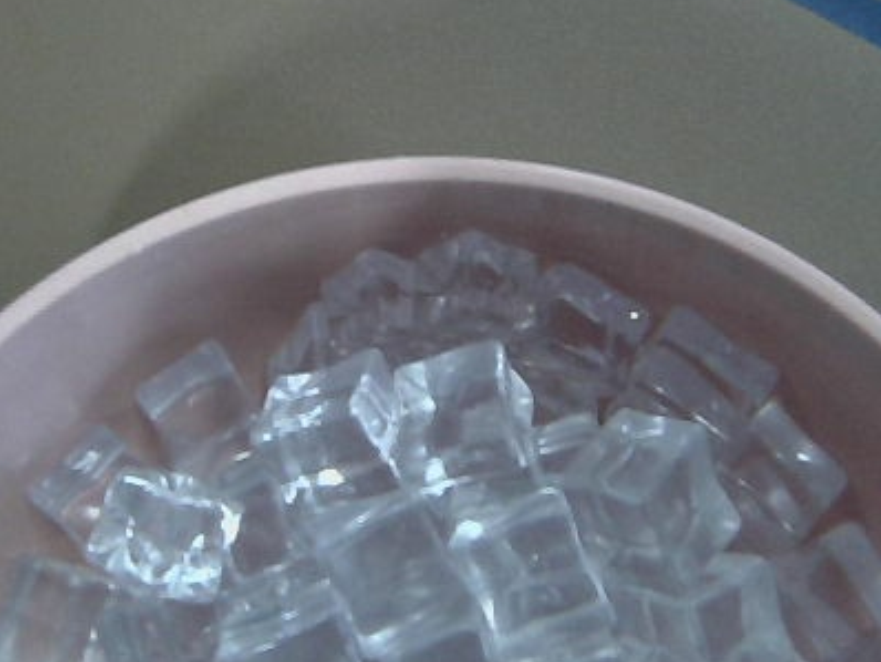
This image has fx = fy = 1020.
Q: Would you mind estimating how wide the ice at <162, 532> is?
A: 0.9 in wide.
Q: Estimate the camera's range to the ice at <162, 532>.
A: Roughly 7.4 in.
